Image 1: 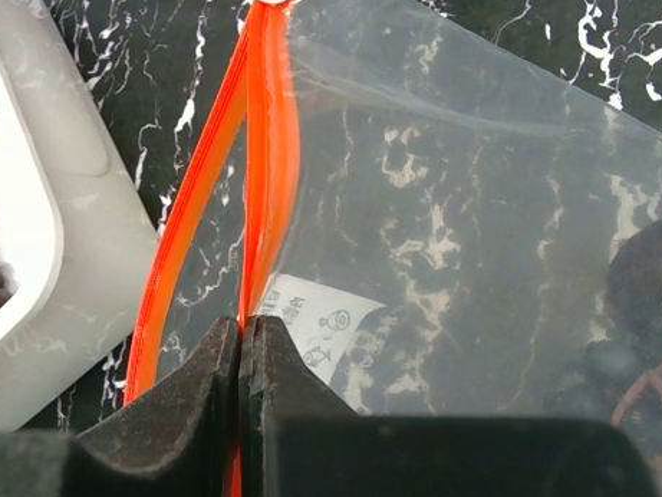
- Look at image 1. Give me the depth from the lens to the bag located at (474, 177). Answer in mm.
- Approximately 399 mm.
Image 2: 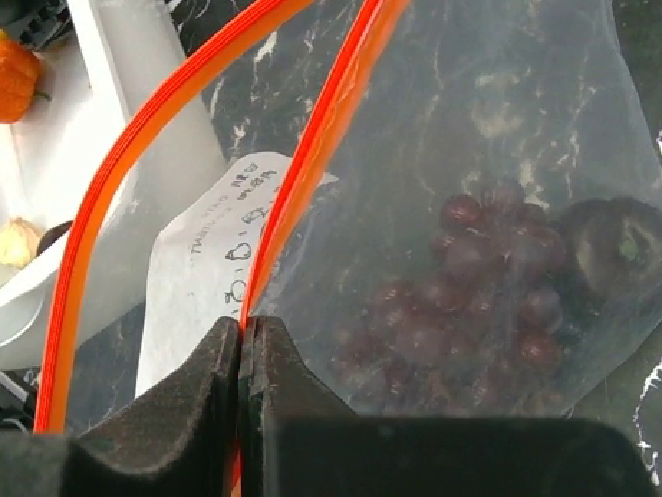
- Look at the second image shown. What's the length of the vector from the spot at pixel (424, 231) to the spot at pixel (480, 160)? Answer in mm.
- Approximately 51 mm.
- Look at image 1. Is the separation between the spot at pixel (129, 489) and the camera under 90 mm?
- Yes.
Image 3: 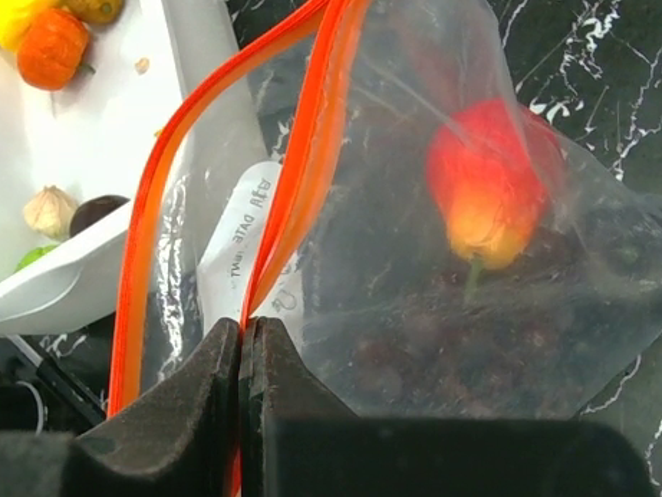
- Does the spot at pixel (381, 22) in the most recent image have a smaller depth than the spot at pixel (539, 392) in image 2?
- Yes.
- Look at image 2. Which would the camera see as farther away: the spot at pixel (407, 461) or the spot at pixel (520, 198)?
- The spot at pixel (520, 198).
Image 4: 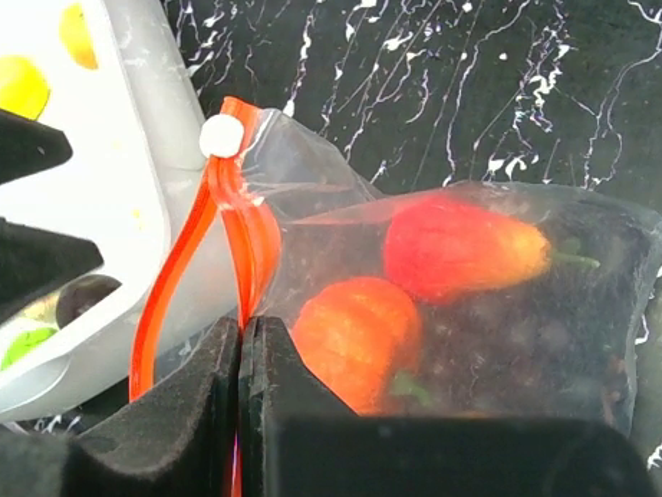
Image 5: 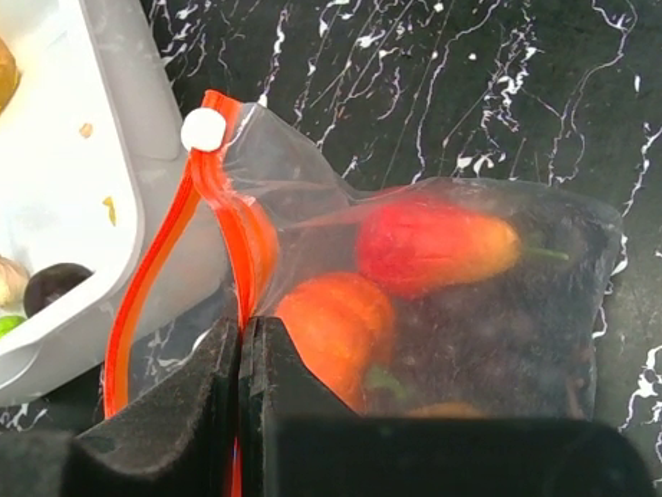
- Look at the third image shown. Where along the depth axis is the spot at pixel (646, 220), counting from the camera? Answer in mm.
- Approximately 348 mm.
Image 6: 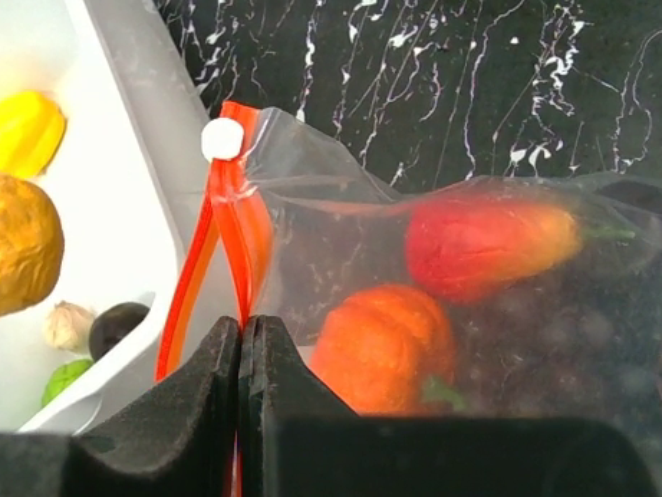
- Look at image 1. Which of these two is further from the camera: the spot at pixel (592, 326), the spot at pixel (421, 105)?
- The spot at pixel (421, 105).
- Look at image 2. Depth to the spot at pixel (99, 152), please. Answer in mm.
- Approximately 545 mm.
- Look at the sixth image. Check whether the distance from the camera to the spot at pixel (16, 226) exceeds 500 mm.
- No.
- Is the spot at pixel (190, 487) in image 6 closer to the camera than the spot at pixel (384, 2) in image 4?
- Yes.
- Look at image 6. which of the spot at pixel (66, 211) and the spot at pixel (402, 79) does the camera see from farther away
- The spot at pixel (66, 211).
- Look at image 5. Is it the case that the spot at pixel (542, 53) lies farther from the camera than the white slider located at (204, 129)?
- Yes.
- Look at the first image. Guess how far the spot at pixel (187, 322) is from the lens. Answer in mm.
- Approximately 449 mm.
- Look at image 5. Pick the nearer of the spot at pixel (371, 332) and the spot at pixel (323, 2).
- The spot at pixel (371, 332).
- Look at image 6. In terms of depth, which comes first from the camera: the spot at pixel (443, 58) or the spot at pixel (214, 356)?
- The spot at pixel (214, 356).
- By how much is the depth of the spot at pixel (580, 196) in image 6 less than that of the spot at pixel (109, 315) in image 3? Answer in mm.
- 168 mm.
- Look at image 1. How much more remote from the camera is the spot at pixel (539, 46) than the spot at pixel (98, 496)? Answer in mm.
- Approximately 334 mm.
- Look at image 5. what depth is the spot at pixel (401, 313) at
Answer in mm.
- Approximately 296 mm.
